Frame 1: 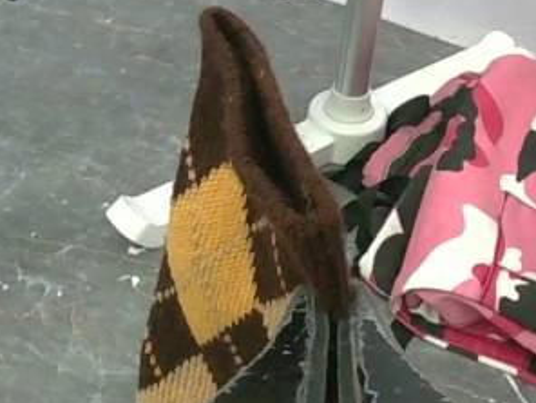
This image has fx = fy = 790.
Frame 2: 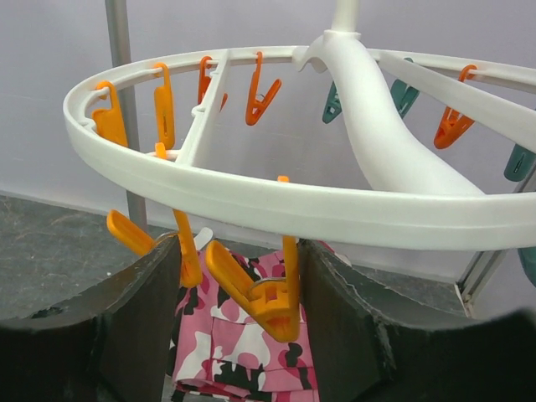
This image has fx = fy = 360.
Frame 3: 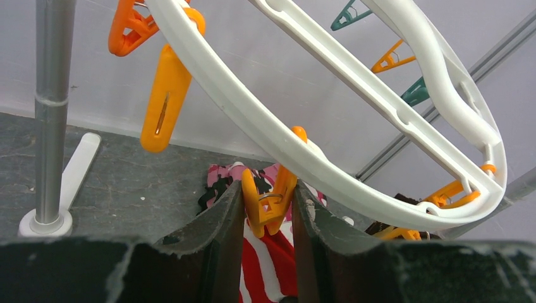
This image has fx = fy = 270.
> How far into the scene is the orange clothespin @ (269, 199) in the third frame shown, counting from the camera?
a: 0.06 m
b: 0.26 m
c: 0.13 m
c
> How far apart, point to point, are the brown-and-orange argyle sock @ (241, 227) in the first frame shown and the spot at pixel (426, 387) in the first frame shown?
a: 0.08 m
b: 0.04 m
a
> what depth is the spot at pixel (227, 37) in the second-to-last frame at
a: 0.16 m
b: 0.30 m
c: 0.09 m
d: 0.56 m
d
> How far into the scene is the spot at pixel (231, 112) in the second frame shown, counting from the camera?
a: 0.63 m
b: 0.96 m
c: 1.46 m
a
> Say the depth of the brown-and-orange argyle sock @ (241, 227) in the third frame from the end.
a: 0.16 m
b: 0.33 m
a
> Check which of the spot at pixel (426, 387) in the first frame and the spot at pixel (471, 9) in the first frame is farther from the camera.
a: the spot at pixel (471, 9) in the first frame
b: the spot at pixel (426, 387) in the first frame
a
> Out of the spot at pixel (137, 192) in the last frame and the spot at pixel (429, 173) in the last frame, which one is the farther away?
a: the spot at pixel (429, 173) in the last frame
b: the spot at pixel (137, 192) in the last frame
a
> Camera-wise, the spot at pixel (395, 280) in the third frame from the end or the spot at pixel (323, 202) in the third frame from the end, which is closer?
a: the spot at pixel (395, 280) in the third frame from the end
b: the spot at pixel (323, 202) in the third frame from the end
b
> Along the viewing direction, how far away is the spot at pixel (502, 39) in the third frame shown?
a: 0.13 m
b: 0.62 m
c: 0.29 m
b
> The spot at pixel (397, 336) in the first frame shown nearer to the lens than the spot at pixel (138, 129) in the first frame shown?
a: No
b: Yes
b
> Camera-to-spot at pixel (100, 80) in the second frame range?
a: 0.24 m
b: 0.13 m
a
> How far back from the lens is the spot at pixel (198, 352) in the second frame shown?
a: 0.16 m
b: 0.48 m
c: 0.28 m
b
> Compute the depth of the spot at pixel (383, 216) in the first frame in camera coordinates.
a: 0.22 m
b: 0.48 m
b
